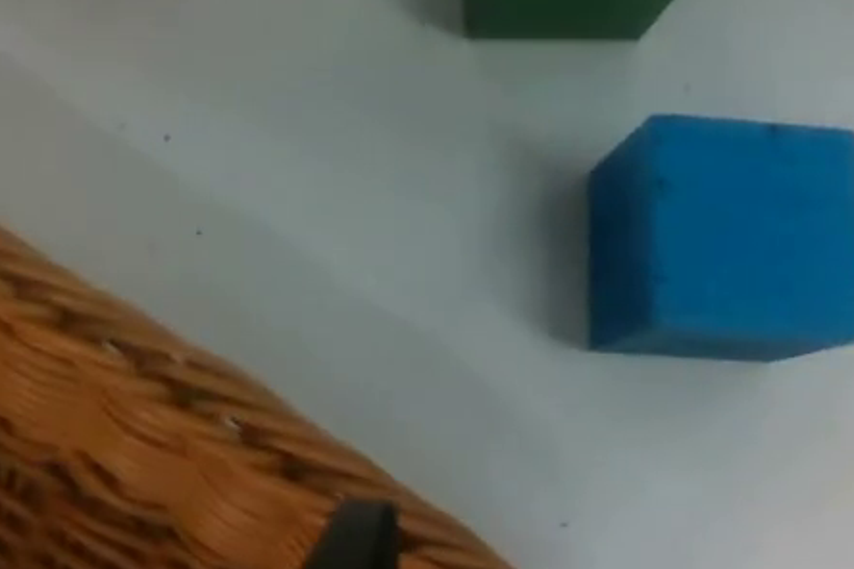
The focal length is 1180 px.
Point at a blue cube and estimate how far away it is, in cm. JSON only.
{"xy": [726, 235], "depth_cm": 26.0}
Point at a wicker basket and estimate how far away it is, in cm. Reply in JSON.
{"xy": [64, 504], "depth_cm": 26.2}
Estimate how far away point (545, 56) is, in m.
0.315
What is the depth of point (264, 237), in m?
0.293
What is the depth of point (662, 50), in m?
0.321
